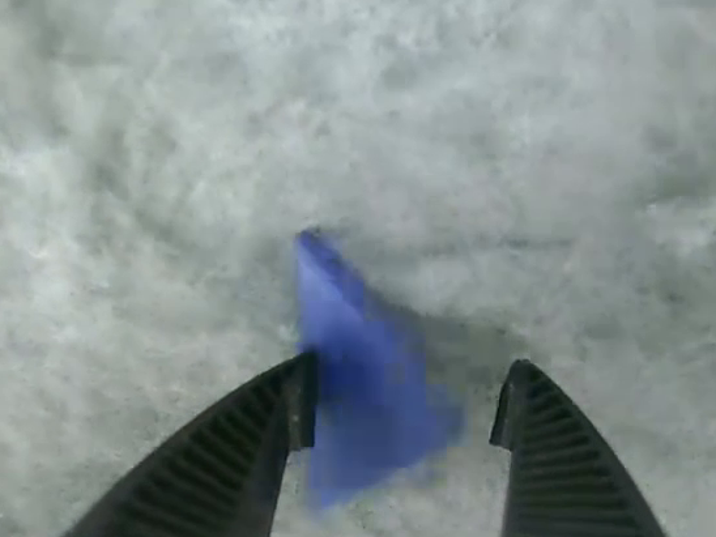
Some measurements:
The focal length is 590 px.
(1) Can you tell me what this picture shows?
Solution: It shows a blurry blue, roughly triangular object on a mottled grey surface, with two dark ribbed gripper fingers reaching in from the bottom.
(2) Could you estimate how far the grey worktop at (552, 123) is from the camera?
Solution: Around 0.104 m.
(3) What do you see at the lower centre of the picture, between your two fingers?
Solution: A blue, roughly triangular object
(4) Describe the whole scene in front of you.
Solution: I'm looking at a mottled grey surface that fills the background. A blurry blue object with a pointed top sits just below the middle of the view. The two dark, ribbed fingers of my gripper come in from the bottom edge, with the left one overlapping the object's edge in view.
